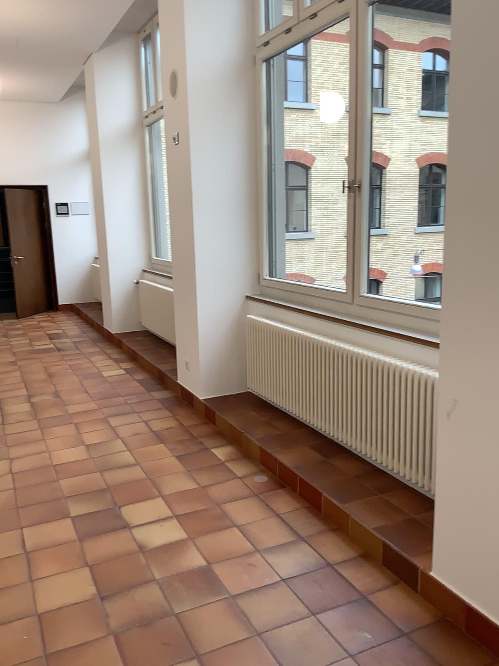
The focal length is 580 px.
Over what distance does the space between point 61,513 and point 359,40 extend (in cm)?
312

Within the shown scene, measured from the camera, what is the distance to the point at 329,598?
94.6 inches

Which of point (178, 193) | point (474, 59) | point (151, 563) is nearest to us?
point (474, 59)

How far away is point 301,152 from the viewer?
4722 mm

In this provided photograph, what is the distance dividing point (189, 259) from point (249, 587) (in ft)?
9.36

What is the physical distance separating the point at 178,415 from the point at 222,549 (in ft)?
6.33

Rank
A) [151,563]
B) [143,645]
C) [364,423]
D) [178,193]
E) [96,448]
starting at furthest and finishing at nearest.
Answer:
1. [178,193]
2. [96,448]
3. [364,423]
4. [151,563]
5. [143,645]

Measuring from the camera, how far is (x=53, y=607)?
7.85 feet

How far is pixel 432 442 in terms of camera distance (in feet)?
8.43

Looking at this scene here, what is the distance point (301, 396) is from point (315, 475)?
31.6 inches

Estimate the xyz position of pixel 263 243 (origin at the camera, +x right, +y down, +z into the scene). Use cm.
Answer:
(11, -73, 469)

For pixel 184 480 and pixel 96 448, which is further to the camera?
pixel 96 448

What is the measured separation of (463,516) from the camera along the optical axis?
220 cm

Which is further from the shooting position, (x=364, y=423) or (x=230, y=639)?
(x=364, y=423)

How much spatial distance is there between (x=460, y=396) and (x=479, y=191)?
0.73 meters

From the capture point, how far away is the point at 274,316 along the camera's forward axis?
4276 mm

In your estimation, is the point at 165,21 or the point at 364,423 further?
the point at 165,21

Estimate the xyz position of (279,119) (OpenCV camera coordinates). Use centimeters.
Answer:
(25, -172, 466)

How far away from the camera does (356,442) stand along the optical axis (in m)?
3.45

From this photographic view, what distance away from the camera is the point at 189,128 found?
445 cm

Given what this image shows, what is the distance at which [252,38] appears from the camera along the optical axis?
170 inches

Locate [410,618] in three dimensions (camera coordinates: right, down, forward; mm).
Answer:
(630, 1109, 2282)

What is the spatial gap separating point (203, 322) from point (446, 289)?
2847 millimetres
